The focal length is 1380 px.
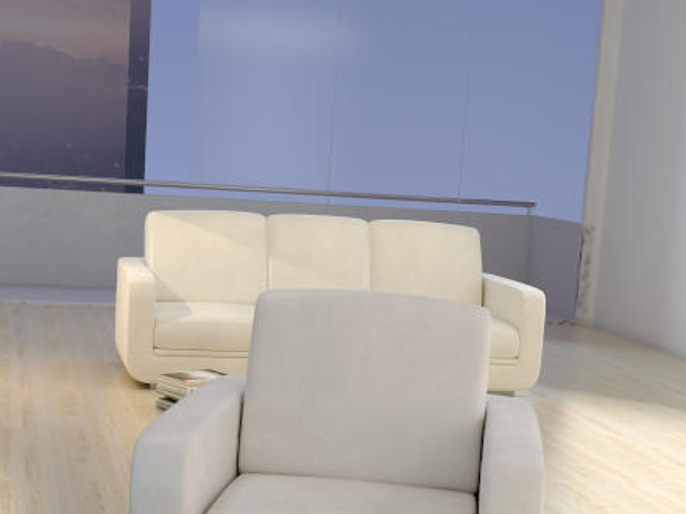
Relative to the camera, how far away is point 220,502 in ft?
10.6

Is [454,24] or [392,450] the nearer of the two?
[392,450]

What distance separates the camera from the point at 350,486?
3.43m

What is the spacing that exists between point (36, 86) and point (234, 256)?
8882 mm

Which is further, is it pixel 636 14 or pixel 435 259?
pixel 636 14

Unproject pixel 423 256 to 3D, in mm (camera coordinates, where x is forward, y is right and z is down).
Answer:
(7655, 442, -1)

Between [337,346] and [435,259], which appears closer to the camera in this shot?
[337,346]

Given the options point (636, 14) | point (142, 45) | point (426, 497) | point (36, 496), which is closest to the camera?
point (426, 497)

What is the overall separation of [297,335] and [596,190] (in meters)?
7.29

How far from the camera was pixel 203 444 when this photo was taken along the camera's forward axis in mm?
3173

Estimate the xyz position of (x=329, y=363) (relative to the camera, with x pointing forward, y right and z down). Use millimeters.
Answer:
(3585, -35, 278)

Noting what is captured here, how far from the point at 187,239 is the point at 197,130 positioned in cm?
265

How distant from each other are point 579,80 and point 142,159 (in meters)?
8.30

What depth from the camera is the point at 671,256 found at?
31.1 ft

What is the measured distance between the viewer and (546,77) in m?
10.4

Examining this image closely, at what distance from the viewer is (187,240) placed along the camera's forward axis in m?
7.36

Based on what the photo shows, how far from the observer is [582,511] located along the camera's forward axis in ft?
16.1

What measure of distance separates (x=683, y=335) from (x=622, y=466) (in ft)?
12.2

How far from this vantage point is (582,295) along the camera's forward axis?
10643 mm

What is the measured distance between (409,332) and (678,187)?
20.5ft

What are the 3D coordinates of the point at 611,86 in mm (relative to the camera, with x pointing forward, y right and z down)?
(10539, 2018, -1271)

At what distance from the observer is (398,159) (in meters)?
10.2

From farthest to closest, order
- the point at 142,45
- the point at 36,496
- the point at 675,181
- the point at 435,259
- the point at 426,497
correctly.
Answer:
1. the point at 142,45
2. the point at 675,181
3. the point at 435,259
4. the point at 36,496
5. the point at 426,497
